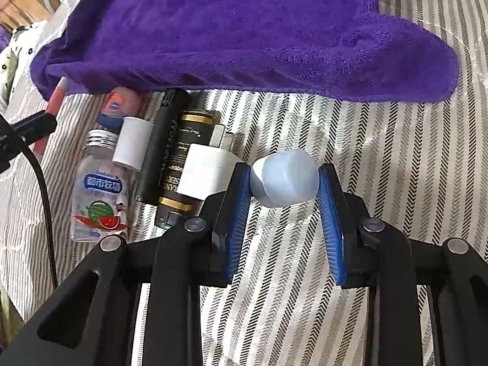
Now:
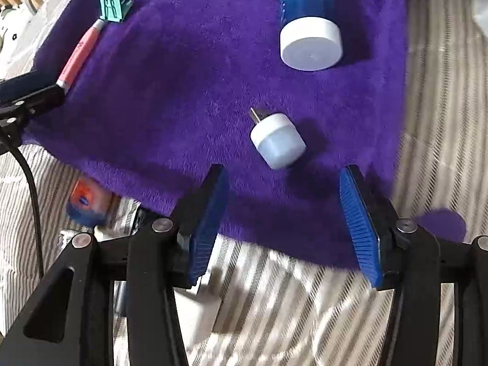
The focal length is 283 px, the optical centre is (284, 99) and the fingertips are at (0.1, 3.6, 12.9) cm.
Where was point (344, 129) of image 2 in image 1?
[336, 4]
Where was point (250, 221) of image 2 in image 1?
[267, 76]
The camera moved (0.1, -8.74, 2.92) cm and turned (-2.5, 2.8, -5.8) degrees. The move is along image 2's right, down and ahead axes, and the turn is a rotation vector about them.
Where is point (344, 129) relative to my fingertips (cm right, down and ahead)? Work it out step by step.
In image 1: (336, 4)
Lens distortion: small
Without the rotation = (336, 4) rotated by (2.5, -2.8, 5.8) degrees = (333, -4)
Disparity in y = -4 - 129 = -133 px
Pixels from centre = -4 - 99 = -103 px
Depth = (focal length * move down - pixels from centre * move ahead) / disparity = (283 * (-8.74) - (-103) * 2.92) / (-133) = (-2473.42 - (-300.76)) / (-133) = -2172.66 / (-133) = 16.3 cm
Right of the camera = (x - centre x) * depth / focal length = (344 - 284) * 16.3 / 283 = 3.5 cm
Down from the camera = (y - centre y) * depth / focal length = (129 - 99) * 16.3 / 283 = 1.7 cm
From the fingertips = (right, down, depth) - fingertips = (3.5, 1.7, 16.3) - (0.1, 3.6, 12.9) = (3.4, -1.9, 3.4) cm
Between the fingers? no
